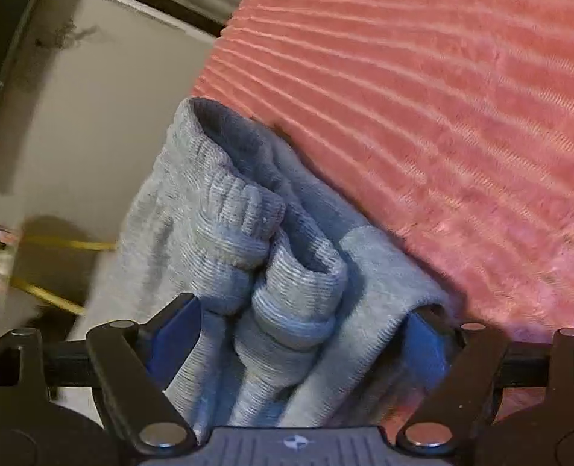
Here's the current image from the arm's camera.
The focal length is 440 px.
**Looking at this photo, what's the depth of the point at (181, 48), in m? A rough figure will do. Tell me briefly.**
Close to 1.7 metres.

**Using depth, how far is the point at (124, 80) from the point at (31, 37), in m? A rough figure will do. Tell me briefly.**
Just about 0.5 metres.

**How much more distant than the point at (266, 349) is the point at (108, 215), in m? A rough figure will do. Tell me briefly.**
Close to 1.8 metres.

**So is the point at (114, 194) further from the camera than 3 metres, would you say? Yes or no?**
no

**Depth estimate for the point at (124, 80), please. In m, please. A rough figure will do. Tell me briefly.**
1.7 metres, roughly.

**Estimate the distance between the camera and the point at (31, 37). In m, please. A rough figure will do. Tell me briefly.**
Close to 1.5 metres.

**Is the point at (564, 37) out past 0.078 metres from the camera? Yes or no?**
yes

**How far does the point at (108, 215) sit from the point at (114, 194), in m? A rough figure will do. Tell me briefly.**
About 0.1 metres apart.

